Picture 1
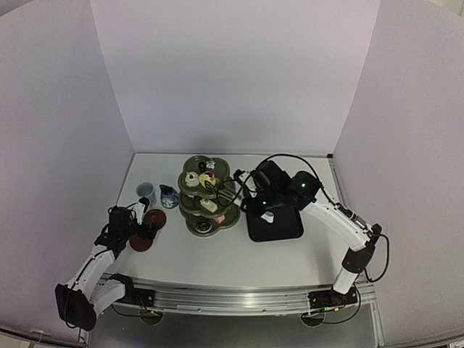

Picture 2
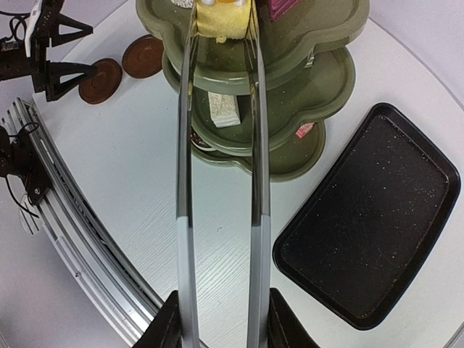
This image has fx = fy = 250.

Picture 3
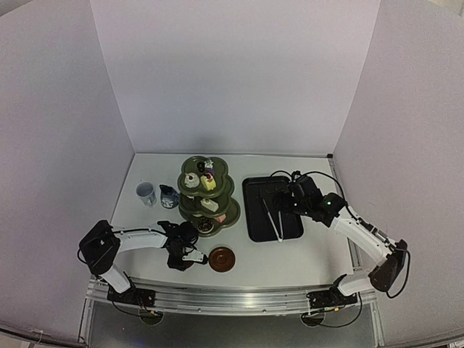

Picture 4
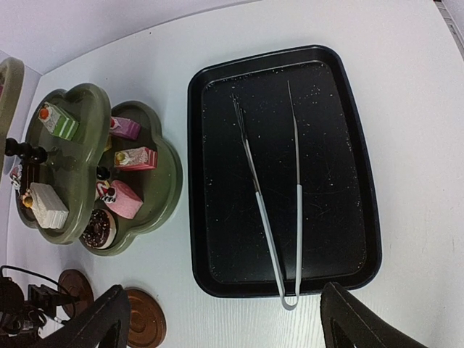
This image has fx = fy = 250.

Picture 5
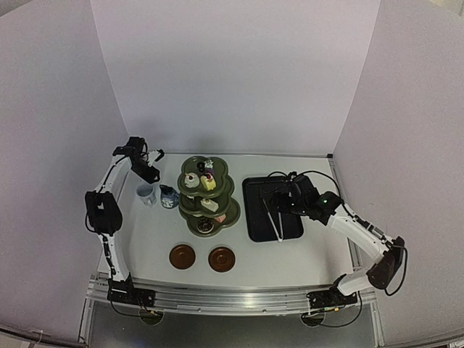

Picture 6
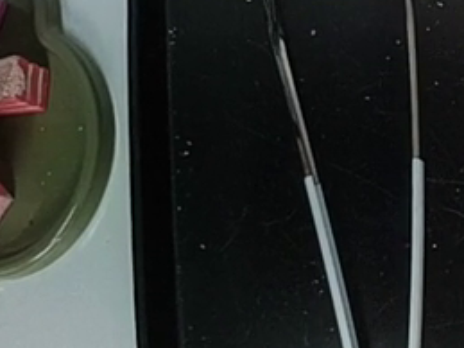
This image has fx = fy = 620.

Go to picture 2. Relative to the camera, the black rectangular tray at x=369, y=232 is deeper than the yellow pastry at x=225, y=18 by 227 millimetres.
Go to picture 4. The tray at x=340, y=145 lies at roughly 311 millimetres from the camera.
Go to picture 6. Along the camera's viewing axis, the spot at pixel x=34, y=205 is 363 millimetres out.
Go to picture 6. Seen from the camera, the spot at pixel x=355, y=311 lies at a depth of 305 millimetres.
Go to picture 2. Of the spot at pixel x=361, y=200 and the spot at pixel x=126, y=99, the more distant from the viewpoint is the spot at pixel x=126, y=99.
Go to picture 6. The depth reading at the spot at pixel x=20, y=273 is 358 millimetres.
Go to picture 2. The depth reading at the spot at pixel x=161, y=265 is 392 millimetres.
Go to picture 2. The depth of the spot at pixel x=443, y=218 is 325 millimetres.
